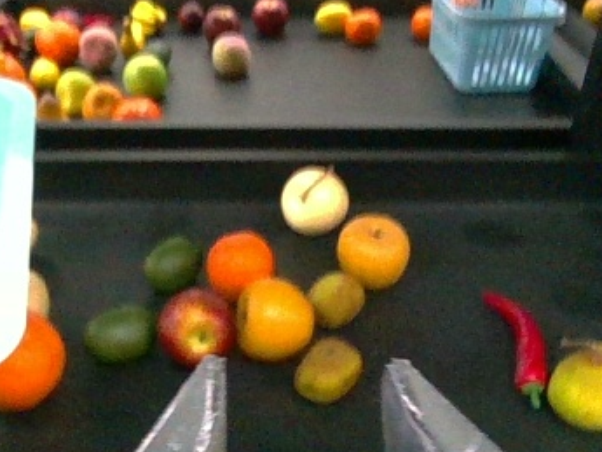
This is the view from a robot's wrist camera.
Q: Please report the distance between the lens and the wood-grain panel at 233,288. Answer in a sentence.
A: The camera can't see the wood-grain panel from here.
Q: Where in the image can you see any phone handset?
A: No phone handset in view, so I can't say.
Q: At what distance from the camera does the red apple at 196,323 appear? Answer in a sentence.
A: That's 709 mm.
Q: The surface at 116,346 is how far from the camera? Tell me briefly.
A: Roughly 710 mm.
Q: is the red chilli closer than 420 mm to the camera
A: No.
